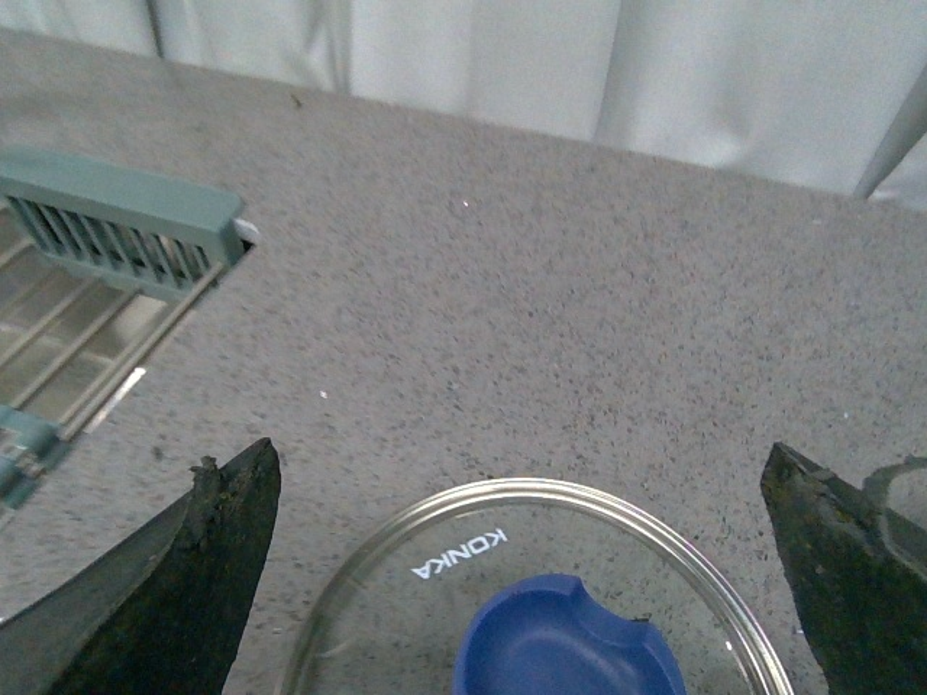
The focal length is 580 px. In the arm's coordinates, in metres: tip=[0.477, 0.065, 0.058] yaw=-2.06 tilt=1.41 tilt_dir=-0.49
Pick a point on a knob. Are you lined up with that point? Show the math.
Knob: at (565, 643)
Spot straight below the gripper: (497, 641)
Offset right in the picture ≈ 0.018 m
Offset up in the picture ≈ 0.000 m
Picture right, in the arm's axes = (cos(yaw), sin(yaw)) = (cos(-2.06), sin(-2.06)) = (-0.470, -0.883)
Picture up, in the arm's axes = (-sin(yaw), cos(yaw)) = (0.883, -0.470)
Move = offset right × picture right + offset up × picture up = 0.018 × (-0.470, -0.883) + 0.000 × (0.883, -0.470) = (-0.008, -0.016) m
New position = tip + move = (0.477, 0.065) + (-0.008, -0.016) = (0.469, 0.049) m
Length of the move = √((-0.008)² + (-0.016)²) = 0.018 m
Lined up (within 0.02 m)? 0.018 < 0.02, so yes
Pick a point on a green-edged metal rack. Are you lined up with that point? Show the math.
Green-edged metal rack: at (102, 290)
Spot straight below the gripper: (497, 641)
Offset right in the picture ≈ -0.257 m
Offset up in the picture ≈ 0.265 m
Picture right, in the arm's axes = (cos(yaw), sin(yaw)) = (cos(-2.06), sin(-2.06)) = (-0.470, -0.883)
Picture up, in the arm's axes = (-sin(yaw), cos(yaw)) = (0.883, -0.470)
Move = offset right × picture right + offset up × picture up = -0.257 × (-0.470, -0.883) + 0.265 × (0.883, -0.470) = (0.355, 0.102) m
New position = tip + move = (0.477, 0.065) + (0.355, 0.102) = (0.832, 0.167) m
Length of the move = √(0.355² + 0.102²) = 0.369 m
Lined up (within 0.02 m)? 0.369 ≥ 0.02, so no
